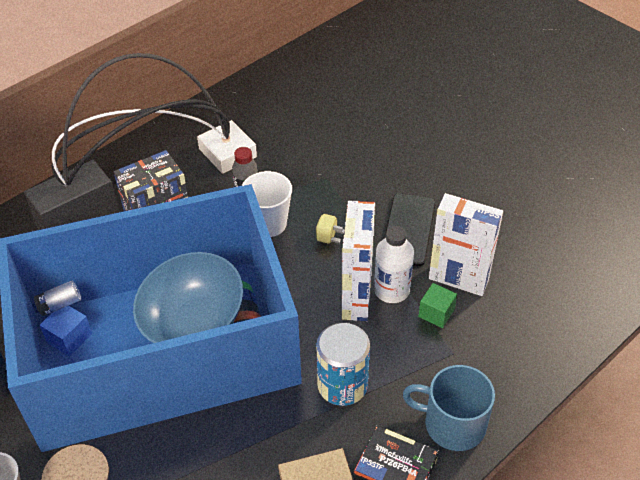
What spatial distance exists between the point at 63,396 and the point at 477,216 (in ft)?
2.077

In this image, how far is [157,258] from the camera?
1.400 metres

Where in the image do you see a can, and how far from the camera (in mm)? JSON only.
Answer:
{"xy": [343, 363], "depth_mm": 1215}

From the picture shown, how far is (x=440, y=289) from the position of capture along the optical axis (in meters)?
1.381

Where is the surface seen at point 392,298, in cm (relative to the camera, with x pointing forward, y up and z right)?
(140.9, -9.2, 11.4)

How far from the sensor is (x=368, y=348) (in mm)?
1233

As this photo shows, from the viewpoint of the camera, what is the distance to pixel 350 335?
49.00 inches

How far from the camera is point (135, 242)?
1.359 meters

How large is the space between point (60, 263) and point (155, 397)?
268 millimetres

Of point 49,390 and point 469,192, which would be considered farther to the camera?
point 469,192

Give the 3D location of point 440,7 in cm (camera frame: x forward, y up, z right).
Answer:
(194.4, 50.6, 26.2)

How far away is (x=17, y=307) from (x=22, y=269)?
94 mm

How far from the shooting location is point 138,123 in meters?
1.696

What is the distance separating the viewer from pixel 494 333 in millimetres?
1378

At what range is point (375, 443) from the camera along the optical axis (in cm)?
122.4

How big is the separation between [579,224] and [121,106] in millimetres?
846

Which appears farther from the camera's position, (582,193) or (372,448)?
(582,193)

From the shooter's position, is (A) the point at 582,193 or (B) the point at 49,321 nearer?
(B) the point at 49,321

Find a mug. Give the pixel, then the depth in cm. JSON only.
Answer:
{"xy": [458, 401], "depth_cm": 129.6}
